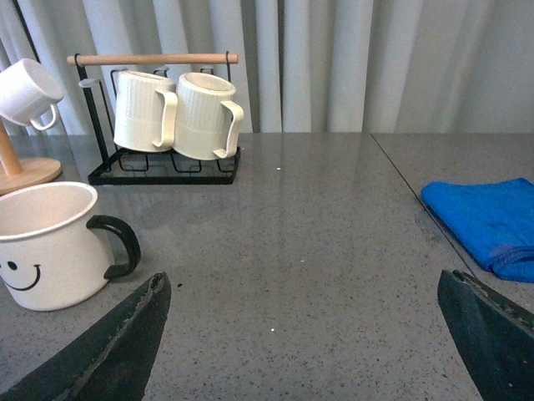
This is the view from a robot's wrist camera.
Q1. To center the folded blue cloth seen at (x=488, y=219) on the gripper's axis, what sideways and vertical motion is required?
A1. Right 244 millimeters, down 134 millimeters

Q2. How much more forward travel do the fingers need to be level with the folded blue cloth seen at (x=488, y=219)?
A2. 243 millimeters

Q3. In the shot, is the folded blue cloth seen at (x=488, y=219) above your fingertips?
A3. Yes

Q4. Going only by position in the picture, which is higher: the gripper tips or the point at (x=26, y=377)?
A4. The gripper tips

